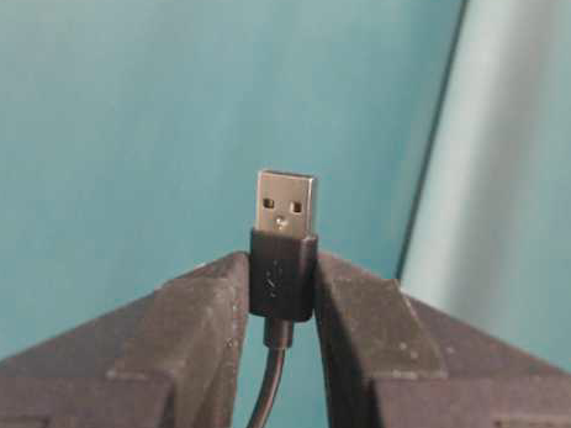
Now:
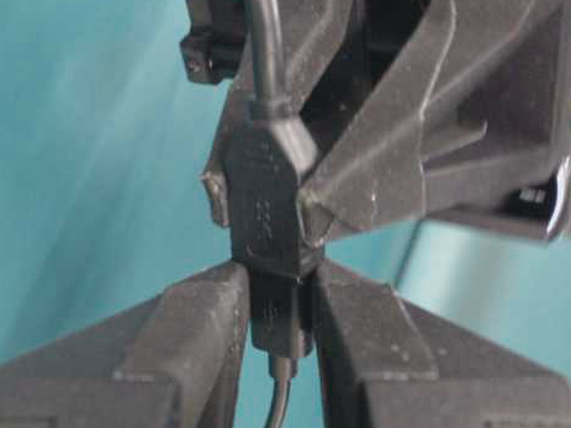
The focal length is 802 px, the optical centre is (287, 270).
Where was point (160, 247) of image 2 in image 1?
[173, 96]
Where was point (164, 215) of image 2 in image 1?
[171, 62]
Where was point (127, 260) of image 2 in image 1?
[141, 109]
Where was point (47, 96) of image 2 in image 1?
out of view
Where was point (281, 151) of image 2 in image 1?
moved
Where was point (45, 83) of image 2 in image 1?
out of view
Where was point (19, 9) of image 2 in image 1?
out of view
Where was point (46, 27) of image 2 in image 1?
out of view
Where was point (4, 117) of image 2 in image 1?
out of view
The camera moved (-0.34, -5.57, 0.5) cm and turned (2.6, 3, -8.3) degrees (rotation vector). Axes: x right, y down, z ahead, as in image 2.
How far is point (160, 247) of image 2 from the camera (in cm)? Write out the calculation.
Same point in image 1: (173, 96)
Lens distortion: small
Corrected for the turn = (173, 96) rotated by (-2.6, -3, 8.3) degrees = (155, 115)
Parallax in y = 115 − 247 = -132 px
Pixels from centre = 115 − 270 = -155 px
Depth = (focal length × move down − pixels from centre × move ahead) / parallax = (802 × (-5.57) − (-155) × 0.5) / (-132) = (-4467.14 − (-77.5)) / (-132) = -4389.64 / (-132) = 33.3 cm
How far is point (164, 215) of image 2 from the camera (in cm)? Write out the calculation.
Same point in image 1: (171, 62)
Lens distortion: small
Corrected for the turn = (171, 62) rotated by (-2.6, -3, 8.3) degrees = (158, 81)
Parallax in y = 81 − 215 = -134 px
Pixels from centre = 81 − 270 = -189 px
Depth = (focal length × move down − pixels from centre × move ahead) / parallax = (802 × (-5.57) − (-189) × 0.5) / (-134) = (-4467.14 − (-94.5)) / (-134) = -4372.64 / (-134) = 32.6 cm
